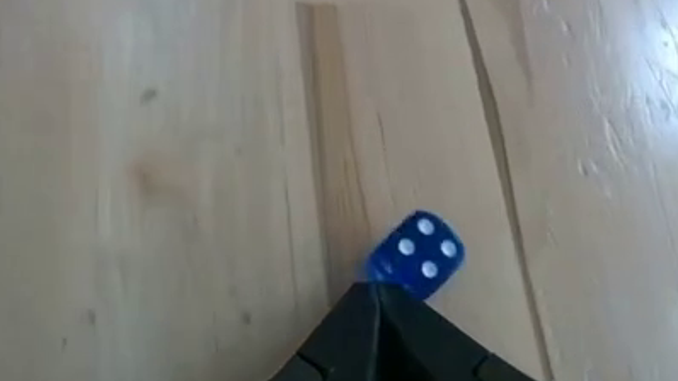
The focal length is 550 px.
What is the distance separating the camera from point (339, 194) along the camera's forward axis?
0.12 meters

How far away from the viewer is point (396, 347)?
85mm

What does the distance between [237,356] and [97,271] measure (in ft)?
0.10

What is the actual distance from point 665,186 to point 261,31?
10.5 centimetres

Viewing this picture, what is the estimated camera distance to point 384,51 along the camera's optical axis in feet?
0.45

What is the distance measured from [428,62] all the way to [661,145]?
0.209ft

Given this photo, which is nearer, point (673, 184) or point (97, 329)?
point (97, 329)

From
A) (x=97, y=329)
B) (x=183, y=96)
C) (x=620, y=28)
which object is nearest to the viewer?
(x=97, y=329)

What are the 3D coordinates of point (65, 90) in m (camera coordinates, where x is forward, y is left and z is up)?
(0.116, 0.057, 0.021)

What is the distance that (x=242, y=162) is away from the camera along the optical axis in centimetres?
11.8

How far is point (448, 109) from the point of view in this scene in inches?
5.28

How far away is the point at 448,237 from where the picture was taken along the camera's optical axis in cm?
10.8

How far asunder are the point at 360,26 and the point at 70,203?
7.8 centimetres

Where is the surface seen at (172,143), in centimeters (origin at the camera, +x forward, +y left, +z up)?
(11.7, 3.5, 1.0)

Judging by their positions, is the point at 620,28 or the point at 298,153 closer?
the point at 298,153

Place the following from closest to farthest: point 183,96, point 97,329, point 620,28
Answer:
point 97,329 → point 183,96 → point 620,28

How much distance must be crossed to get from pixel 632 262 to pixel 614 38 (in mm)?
65

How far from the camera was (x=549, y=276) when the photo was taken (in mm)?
122

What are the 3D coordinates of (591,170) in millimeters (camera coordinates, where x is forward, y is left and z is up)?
(135, -61, 5)

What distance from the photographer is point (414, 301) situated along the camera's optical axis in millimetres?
95

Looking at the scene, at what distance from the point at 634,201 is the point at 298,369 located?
10.3cm

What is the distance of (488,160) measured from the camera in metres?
0.13

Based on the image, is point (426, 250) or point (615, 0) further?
point (615, 0)
